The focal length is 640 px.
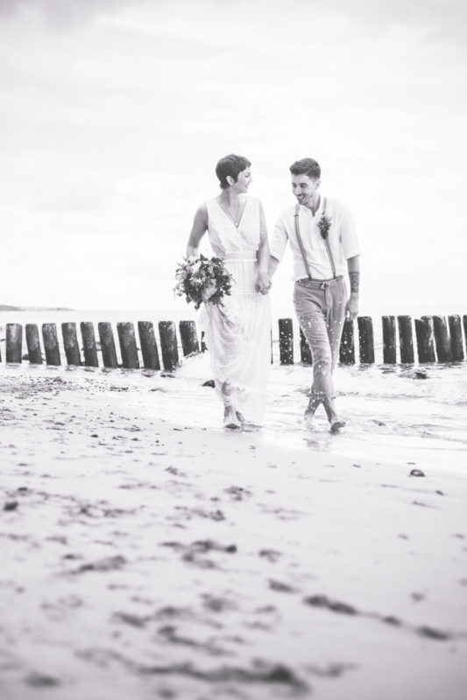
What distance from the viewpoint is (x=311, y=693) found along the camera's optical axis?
1404mm

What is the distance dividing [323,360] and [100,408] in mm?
2311

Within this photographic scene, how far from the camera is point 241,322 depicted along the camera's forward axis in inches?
215

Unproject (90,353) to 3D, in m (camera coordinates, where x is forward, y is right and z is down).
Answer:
(12.96, -2.91, 0.08)

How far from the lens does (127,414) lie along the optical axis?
19.6 ft

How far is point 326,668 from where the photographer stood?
4.92 feet

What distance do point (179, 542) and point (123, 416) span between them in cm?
368

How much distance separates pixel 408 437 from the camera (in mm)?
5207

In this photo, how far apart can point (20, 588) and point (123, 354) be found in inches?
430

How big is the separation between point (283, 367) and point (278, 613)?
33.5ft

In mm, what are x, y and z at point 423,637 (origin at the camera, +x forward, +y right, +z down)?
(1652, 494, 748)

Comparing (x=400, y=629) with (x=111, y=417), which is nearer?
(x=400, y=629)

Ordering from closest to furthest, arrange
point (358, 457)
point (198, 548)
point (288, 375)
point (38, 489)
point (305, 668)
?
point (305, 668) → point (198, 548) → point (38, 489) → point (358, 457) → point (288, 375)

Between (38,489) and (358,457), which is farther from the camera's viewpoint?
(358,457)

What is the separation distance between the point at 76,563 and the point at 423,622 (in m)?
1.05

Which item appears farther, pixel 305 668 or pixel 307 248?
pixel 307 248

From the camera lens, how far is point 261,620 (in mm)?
1708

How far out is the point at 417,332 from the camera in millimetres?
12641

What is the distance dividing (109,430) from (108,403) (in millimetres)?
2076

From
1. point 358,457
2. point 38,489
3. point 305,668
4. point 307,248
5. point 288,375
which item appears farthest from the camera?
point 288,375

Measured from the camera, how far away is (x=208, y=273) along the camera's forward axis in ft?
17.0

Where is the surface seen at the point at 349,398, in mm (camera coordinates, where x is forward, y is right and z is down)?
(8484, 1544, 649)

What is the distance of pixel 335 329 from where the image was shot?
551cm
